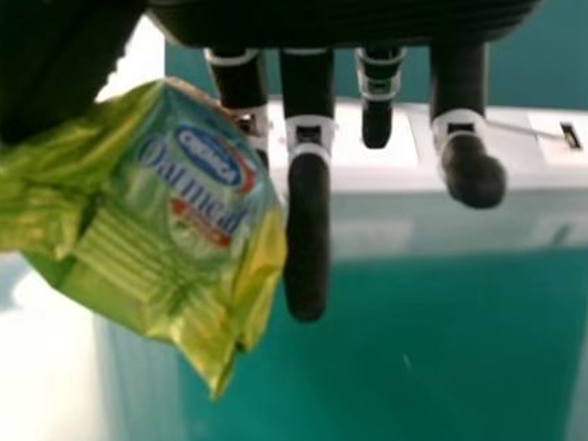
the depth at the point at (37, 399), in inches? 6.9 in
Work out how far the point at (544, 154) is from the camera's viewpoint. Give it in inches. 22.8 in
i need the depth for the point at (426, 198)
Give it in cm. 51.8 cm
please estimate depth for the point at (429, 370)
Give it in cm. 19.7 cm
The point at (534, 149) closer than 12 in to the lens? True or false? false
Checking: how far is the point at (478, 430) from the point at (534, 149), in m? 0.513 m
